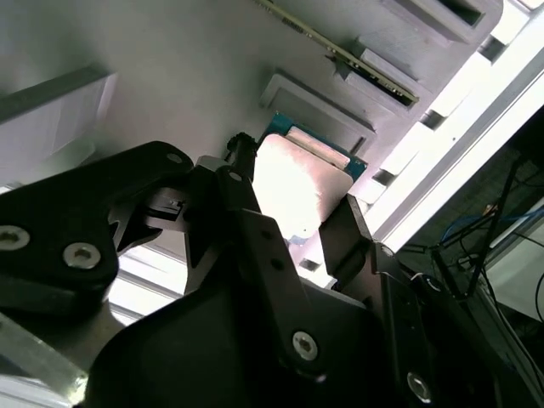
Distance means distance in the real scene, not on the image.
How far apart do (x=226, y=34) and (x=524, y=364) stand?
1112mm

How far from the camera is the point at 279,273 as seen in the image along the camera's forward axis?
8.0cm

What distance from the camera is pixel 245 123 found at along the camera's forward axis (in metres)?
0.176

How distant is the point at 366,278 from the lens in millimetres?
108

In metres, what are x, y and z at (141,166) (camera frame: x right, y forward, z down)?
(-0.038, 0.098, -0.010)

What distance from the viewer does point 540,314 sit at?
4.077 ft

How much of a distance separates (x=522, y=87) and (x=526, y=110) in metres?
0.013

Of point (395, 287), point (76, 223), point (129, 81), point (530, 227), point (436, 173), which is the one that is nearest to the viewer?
point (76, 223)

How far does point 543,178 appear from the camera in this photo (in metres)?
1.067

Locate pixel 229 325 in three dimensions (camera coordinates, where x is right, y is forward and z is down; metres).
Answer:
(-0.009, 0.071, 0.026)

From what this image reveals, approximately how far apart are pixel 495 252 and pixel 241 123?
1.232 m

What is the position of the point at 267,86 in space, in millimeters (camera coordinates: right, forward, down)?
(-2, 154, -53)

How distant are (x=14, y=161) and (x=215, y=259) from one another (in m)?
0.085

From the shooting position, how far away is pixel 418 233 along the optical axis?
123.8 cm

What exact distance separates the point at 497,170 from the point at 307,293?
1.251 m

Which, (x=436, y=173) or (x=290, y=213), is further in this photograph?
(x=436, y=173)

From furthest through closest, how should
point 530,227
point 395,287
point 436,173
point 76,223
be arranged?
point 530,227, point 436,173, point 395,287, point 76,223

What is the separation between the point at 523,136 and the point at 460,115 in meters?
1.082

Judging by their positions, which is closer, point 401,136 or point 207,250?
point 207,250

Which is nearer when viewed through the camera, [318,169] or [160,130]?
[318,169]

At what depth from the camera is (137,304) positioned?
26.5cm

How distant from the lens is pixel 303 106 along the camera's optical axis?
0.158 metres

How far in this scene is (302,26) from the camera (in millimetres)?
129
